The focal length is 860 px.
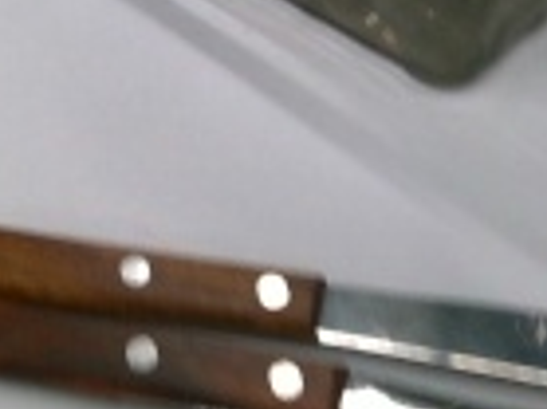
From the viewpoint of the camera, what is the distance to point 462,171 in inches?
7.67

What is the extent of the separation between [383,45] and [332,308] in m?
0.077

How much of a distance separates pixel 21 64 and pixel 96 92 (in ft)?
0.079

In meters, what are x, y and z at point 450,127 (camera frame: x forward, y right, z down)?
(0.203, 0.040, -0.018)

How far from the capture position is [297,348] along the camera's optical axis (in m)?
0.162

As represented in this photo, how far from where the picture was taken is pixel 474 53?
204mm

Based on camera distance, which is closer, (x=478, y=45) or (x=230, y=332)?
(x=230, y=332)

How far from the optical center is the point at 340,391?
0.509ft

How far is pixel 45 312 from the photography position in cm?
16.1

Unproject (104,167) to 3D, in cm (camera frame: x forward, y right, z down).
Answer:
(19.6, -4.0, -0.9)

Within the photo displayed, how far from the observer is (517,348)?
164mm

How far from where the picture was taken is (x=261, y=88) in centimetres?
21.2

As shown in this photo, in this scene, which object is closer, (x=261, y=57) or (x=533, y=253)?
(x=533, y=253)

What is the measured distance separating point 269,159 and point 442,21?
0.050 m

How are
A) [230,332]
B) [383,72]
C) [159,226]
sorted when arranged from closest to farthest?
[230,332]
[159,226]
[383,72]

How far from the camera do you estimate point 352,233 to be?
18.4 cm

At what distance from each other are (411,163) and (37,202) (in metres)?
0.085

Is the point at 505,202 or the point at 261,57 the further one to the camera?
the point at 261,57

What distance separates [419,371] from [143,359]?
0.051 m

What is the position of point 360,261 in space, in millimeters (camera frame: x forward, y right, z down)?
(180, 17, 12)

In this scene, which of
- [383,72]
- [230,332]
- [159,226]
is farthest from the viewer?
[383,72]

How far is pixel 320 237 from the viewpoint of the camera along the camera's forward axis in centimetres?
18.4
